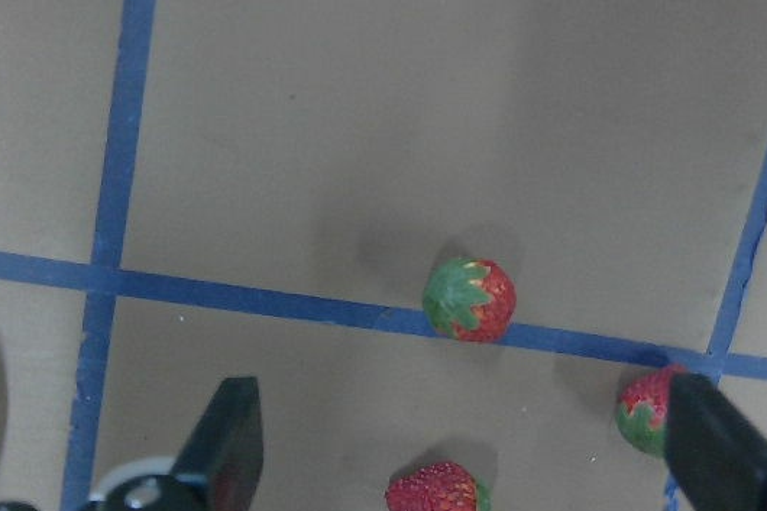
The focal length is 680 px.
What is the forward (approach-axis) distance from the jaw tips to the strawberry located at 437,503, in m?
0.073 meters
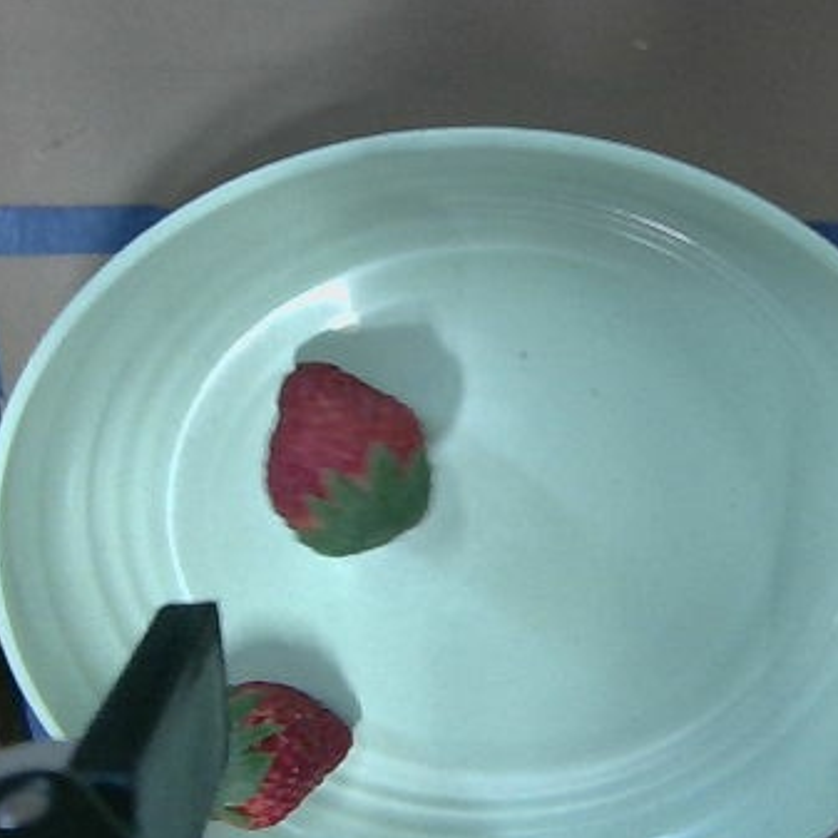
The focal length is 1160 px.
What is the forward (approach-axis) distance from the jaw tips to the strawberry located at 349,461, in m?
0.064 meters
